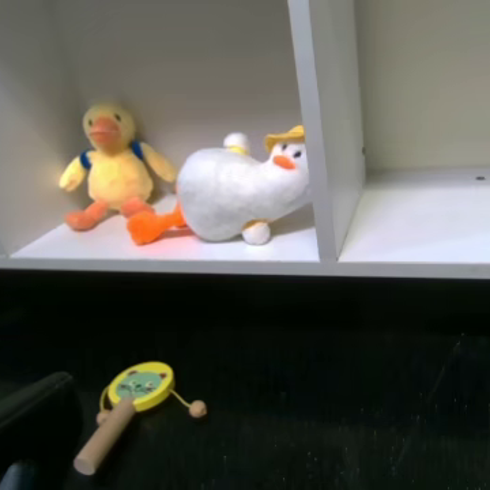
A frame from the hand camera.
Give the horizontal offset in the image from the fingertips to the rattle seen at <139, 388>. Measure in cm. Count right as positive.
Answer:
-12.3
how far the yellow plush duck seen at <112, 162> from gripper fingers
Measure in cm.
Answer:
42.0
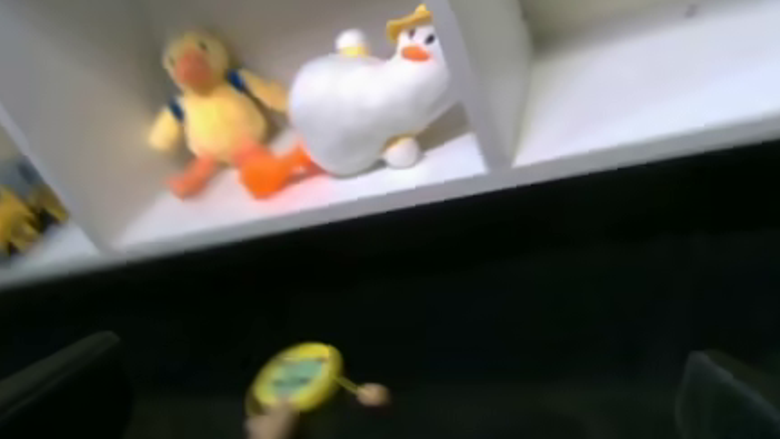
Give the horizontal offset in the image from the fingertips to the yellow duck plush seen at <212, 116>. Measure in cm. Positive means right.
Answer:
-16.8
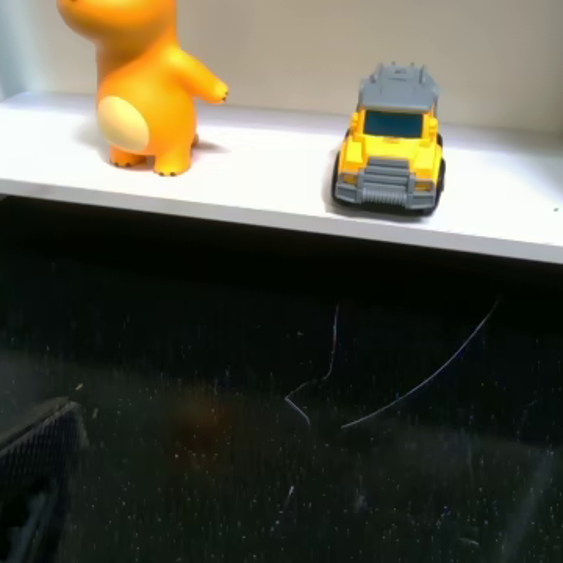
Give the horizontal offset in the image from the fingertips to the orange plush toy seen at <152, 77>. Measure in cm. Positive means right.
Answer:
-10.4
